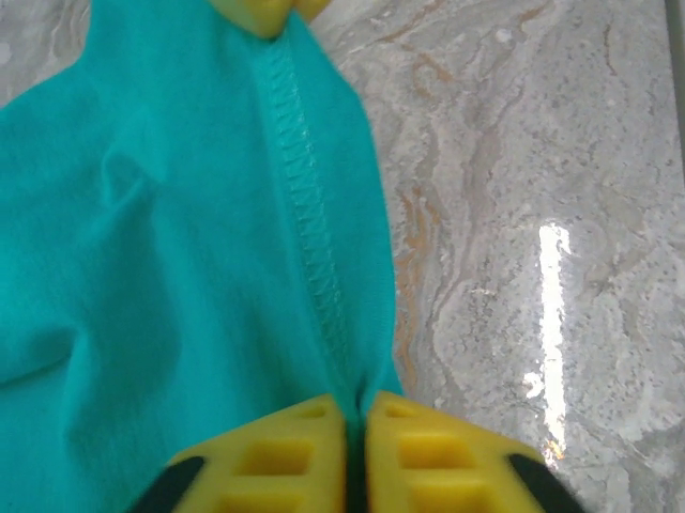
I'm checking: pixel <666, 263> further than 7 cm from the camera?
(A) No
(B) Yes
B
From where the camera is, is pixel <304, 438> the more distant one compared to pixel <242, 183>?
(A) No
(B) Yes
A
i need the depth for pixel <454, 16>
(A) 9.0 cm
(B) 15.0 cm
B
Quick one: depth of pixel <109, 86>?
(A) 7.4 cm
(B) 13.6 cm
B
